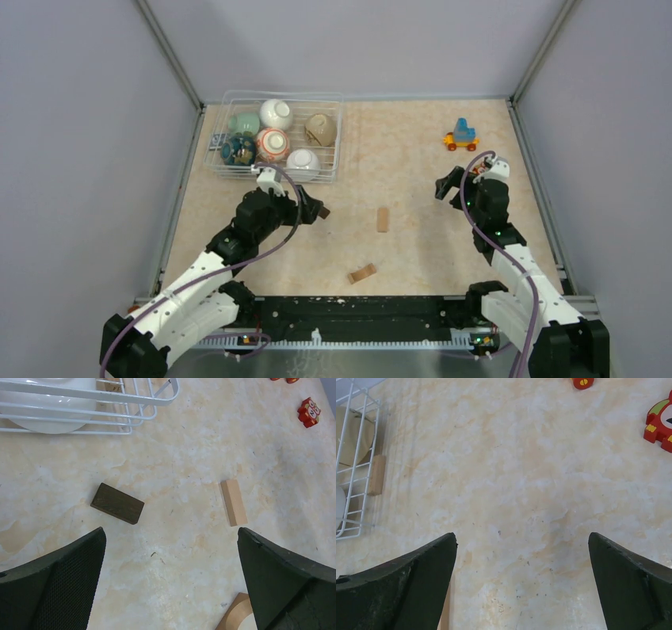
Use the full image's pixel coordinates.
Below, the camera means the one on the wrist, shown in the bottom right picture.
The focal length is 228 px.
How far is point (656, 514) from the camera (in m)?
0.234
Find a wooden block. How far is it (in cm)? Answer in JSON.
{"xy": [376, 476], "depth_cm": 41.2}
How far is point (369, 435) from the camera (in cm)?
41.3
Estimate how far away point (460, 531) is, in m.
0.322
